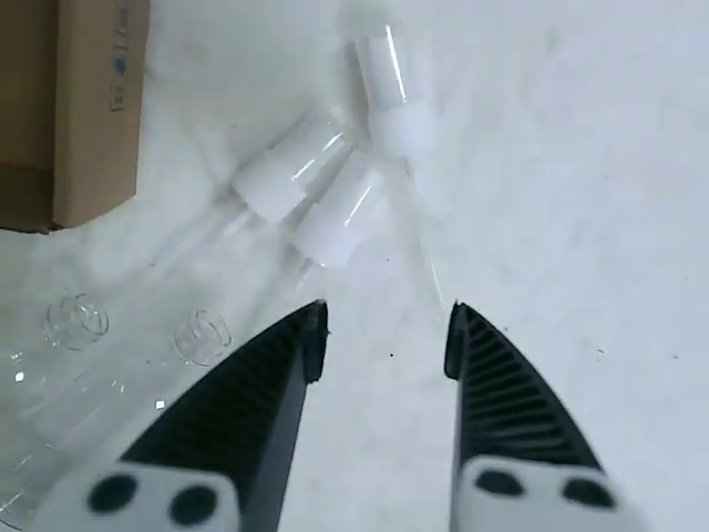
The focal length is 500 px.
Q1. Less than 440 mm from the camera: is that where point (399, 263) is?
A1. Yes

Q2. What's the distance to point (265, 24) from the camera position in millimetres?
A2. 175 mm

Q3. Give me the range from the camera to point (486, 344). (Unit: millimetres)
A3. 116 mm

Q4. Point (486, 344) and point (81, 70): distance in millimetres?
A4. 126 mm

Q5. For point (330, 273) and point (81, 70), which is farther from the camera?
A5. Point (330, 273)

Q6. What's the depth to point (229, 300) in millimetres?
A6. 207 mm

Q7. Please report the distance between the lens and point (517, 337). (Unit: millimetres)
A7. 217 mm

